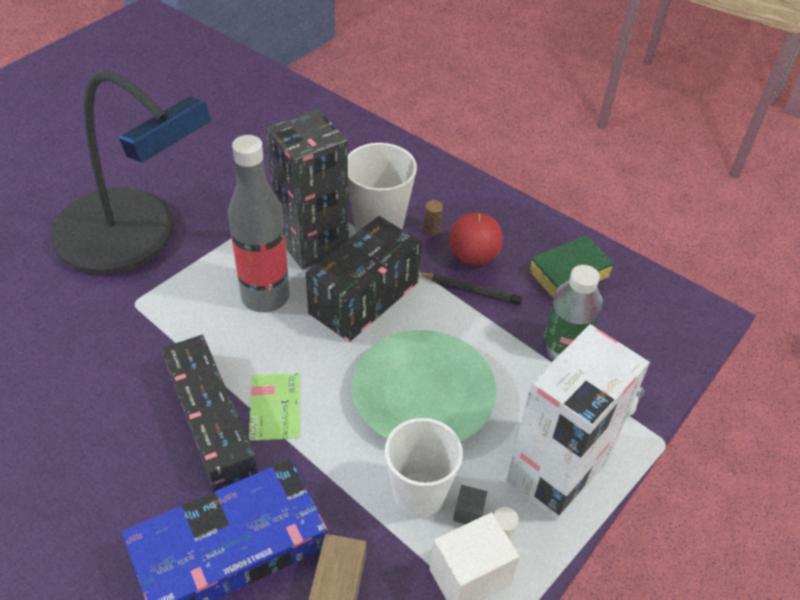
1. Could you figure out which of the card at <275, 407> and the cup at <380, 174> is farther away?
The cup
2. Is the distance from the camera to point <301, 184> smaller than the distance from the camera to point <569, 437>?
No
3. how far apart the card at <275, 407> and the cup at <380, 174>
34.9 cm
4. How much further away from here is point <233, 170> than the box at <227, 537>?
39.9 cm
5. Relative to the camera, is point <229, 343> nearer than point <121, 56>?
Yes
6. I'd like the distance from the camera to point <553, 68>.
262.5 cm
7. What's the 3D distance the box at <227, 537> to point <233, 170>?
57.2 cm
